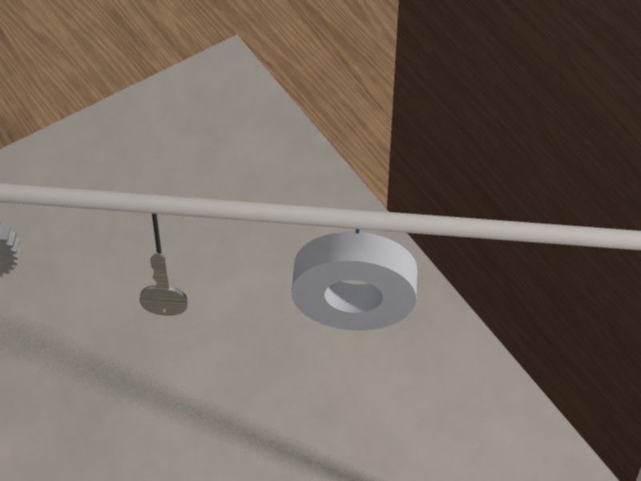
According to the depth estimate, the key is 97.8 cm from the camera.
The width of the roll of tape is 6.7 cm.
